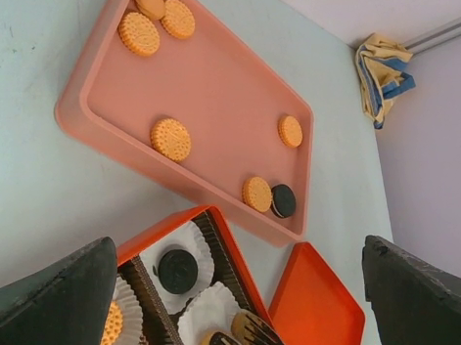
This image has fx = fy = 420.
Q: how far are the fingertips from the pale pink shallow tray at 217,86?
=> 425 mm.
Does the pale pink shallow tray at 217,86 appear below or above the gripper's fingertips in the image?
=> Above.
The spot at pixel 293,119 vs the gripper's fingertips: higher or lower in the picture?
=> Higher.
